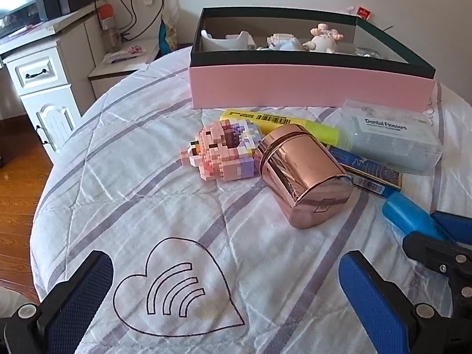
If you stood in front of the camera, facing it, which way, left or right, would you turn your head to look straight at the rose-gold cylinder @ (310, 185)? left
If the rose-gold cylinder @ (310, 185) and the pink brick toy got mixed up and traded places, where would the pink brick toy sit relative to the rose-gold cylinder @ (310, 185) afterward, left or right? right
